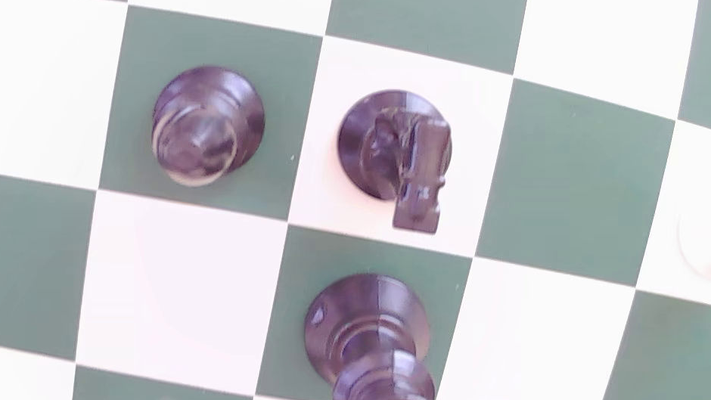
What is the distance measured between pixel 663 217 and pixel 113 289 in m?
0.11

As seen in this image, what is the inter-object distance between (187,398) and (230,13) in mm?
77

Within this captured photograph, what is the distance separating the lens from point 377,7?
17.1 centimetres

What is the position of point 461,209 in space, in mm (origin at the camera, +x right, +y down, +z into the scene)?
(21, 2, 180)

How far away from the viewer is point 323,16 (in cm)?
17.0

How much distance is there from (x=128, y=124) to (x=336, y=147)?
0.128 ft

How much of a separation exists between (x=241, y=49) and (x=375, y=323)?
2.20 inches

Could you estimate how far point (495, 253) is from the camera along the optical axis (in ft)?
0.60

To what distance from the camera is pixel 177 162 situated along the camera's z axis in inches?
5.18

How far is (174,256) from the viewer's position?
17.7cm

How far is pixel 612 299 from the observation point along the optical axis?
187 millimetres

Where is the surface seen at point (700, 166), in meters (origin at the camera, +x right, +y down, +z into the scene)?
(0.073, -0.008, 0.183)

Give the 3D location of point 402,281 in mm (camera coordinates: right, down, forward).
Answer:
(9, 16, 181)

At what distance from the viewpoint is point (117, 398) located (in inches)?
7.13

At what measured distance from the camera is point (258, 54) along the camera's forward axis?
171 mm

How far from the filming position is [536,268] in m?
0.18

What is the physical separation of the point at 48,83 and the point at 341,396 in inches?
3.14

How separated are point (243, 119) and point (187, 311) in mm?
48
